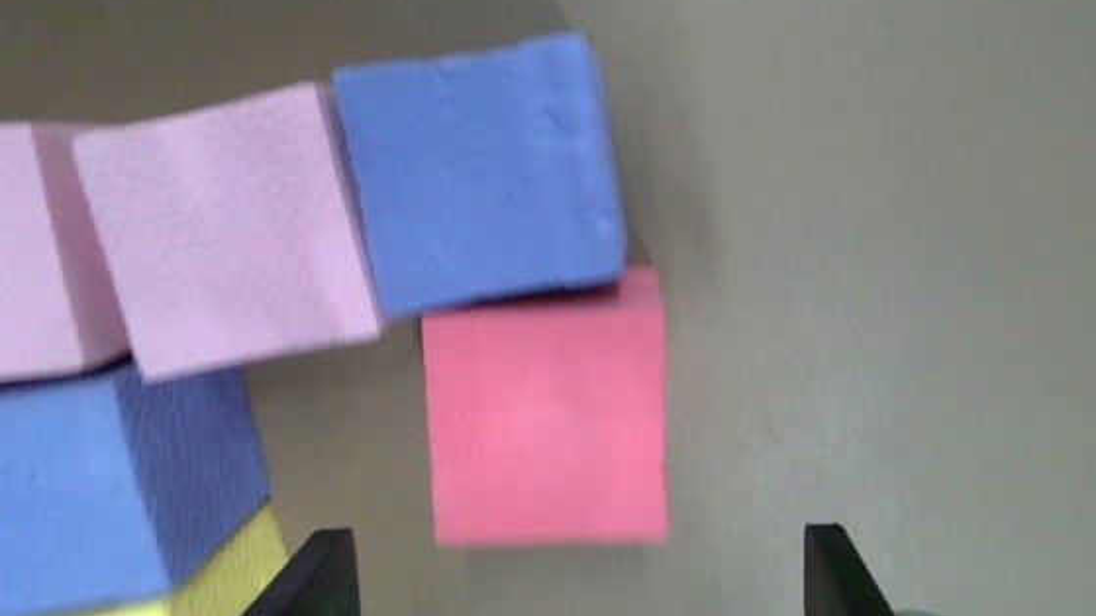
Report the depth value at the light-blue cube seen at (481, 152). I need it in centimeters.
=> About 18.0 cm
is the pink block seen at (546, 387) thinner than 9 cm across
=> Yes
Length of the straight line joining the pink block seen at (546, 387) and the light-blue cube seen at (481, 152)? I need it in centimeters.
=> About 5.8 cm
